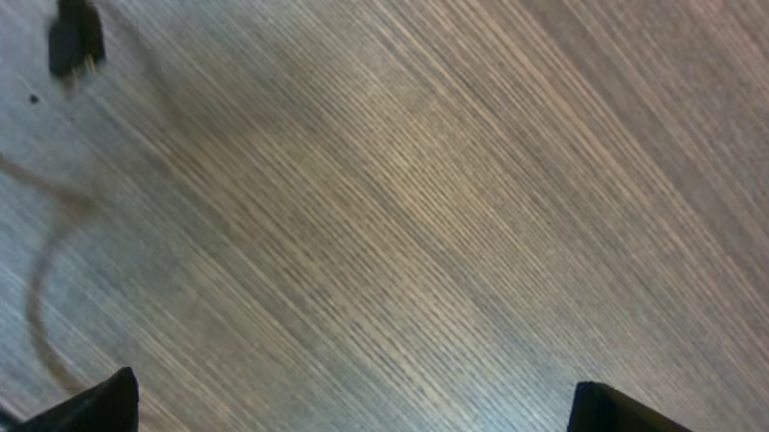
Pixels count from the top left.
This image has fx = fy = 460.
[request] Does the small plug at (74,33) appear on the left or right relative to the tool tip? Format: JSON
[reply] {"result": "left"}
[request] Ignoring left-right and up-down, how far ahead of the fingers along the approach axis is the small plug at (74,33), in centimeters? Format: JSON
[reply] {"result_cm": 13}
